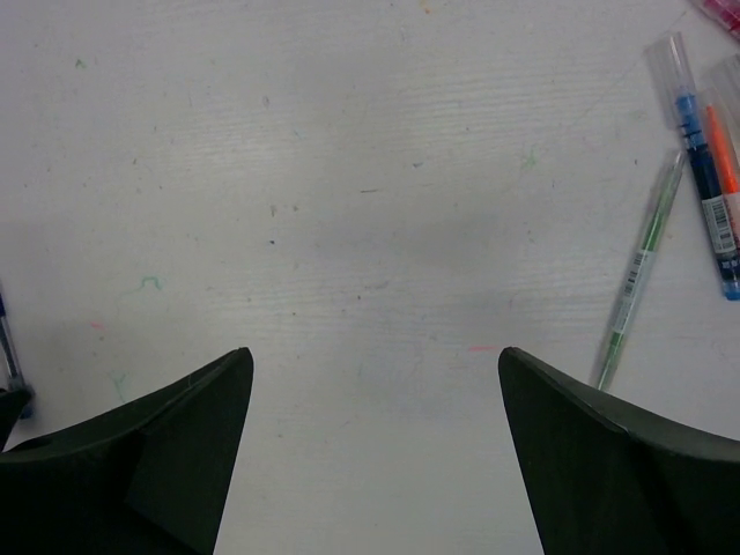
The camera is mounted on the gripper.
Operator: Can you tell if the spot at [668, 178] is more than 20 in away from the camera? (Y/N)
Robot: N
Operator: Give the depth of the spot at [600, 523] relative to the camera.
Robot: Approx. 3.2 in
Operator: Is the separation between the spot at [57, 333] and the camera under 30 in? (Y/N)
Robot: Y
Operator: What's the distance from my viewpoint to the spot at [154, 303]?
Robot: Approx. 12.6 in
